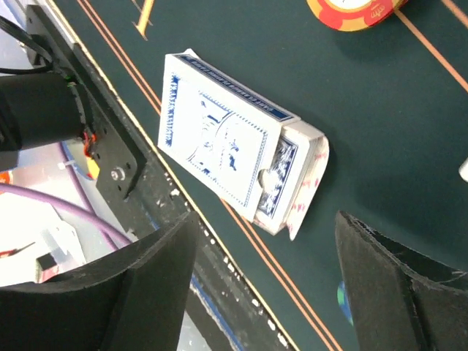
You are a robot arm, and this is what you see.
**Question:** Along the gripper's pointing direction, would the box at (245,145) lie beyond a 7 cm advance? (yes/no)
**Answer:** no

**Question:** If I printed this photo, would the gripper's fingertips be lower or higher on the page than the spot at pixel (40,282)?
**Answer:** higher

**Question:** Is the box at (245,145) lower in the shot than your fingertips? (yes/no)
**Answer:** no

